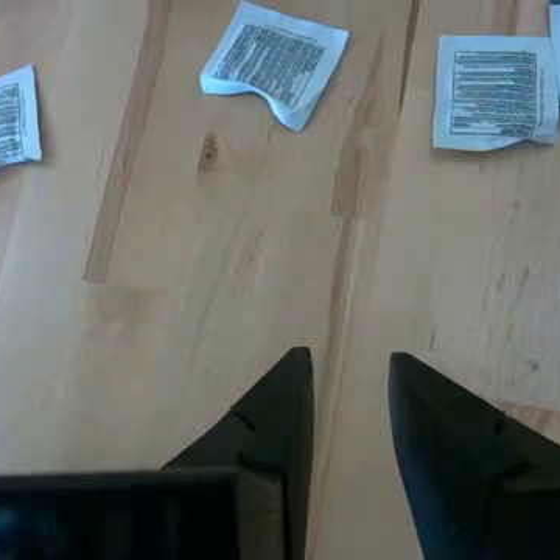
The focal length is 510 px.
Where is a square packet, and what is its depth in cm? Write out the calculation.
Pixel: (497, 109)
Edges: (436, 93), (557, 93)
Span in pixels = 557 - 436 = 121 px
True span ≈ 5.0 cm
Depth = focal length × true span / span in pixels = 510 × 5.0 / 121 = 21.1 cm
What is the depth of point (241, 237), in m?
0.223
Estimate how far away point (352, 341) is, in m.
0.208
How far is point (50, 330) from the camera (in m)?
0.231
